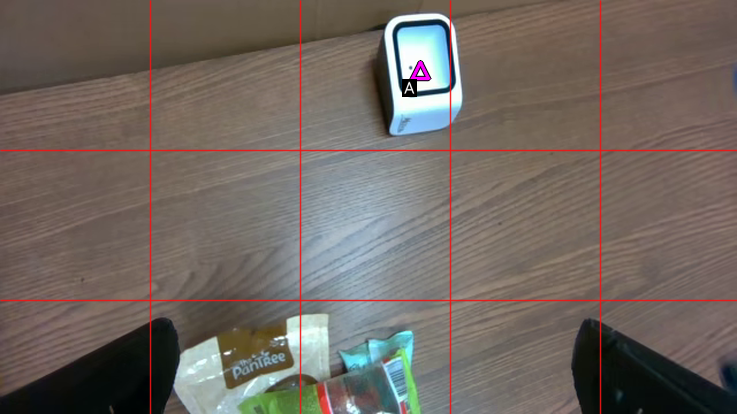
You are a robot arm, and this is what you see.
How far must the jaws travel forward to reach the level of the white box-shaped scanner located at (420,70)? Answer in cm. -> 39.7 centimetres
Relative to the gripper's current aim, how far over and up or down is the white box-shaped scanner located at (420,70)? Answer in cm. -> 5.9 centimetres to the right / 2.4 centimetres up
